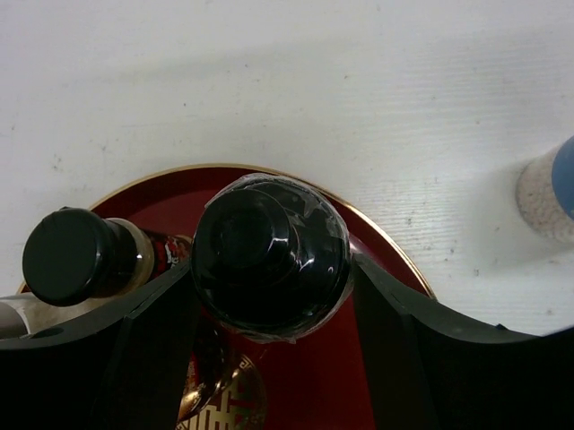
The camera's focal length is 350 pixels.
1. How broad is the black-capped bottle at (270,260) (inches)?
~2.3 in
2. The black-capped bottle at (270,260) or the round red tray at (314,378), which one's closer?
the black-capped bottle
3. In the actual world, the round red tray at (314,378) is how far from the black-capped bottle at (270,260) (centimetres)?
~14.4 cm
